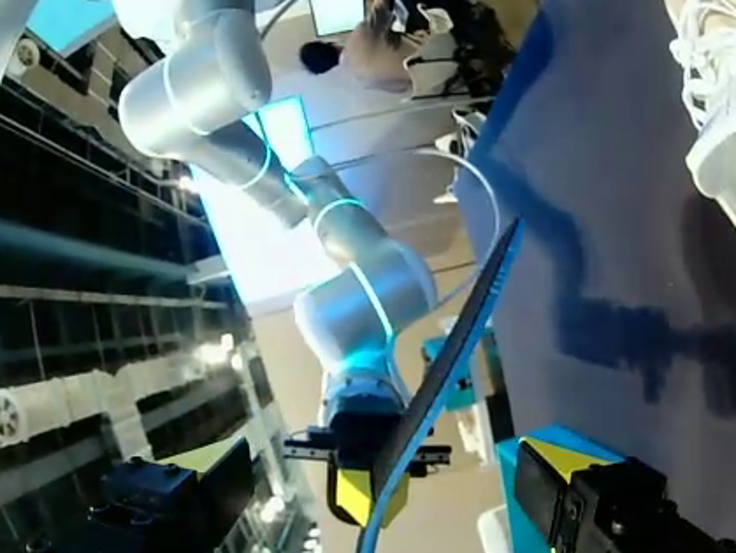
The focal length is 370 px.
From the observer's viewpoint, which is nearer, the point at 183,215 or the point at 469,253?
the point at 469,253

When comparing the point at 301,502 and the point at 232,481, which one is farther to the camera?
the point at 301,502

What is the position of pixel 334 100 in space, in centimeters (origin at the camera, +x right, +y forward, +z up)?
(-21.5, 213.4, 109.8)

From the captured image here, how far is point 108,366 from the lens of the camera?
3706 mm

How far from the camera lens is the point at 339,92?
213.5 centimetres

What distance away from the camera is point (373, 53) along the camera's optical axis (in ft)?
5.846

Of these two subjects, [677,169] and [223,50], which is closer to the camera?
[677,169]

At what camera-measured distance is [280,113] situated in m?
1.685

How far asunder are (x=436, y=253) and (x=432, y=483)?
5.600 feet

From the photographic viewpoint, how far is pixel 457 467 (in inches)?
99.13

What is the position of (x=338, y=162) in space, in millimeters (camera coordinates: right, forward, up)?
(-183, 2173, 691)

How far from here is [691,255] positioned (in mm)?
260

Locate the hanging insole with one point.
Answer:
[441, 402]

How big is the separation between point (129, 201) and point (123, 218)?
311 mm

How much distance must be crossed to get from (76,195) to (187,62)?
16.014ft

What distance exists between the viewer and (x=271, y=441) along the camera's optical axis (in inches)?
241.81

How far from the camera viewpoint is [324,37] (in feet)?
7.449

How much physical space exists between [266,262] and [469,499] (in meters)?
2.140
